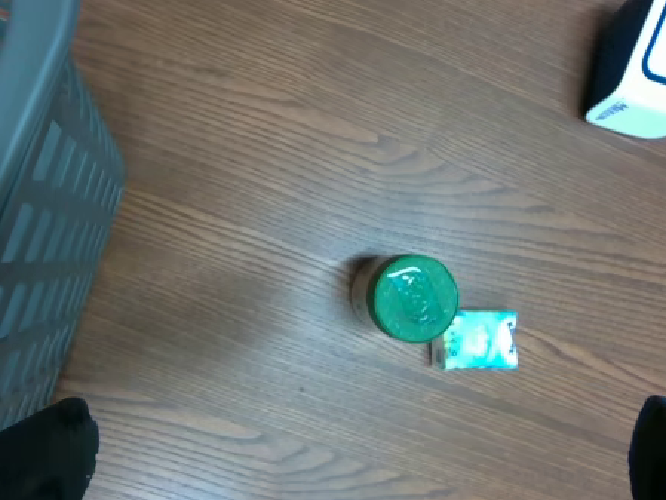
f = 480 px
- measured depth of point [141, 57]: 41.2 centimeters
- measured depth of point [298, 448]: 41.8 centimeters
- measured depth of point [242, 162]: 42.1 centimeters
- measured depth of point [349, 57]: 44.1 centimeters
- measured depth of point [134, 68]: 41.0 centimeters
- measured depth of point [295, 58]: 43.3 centimeters
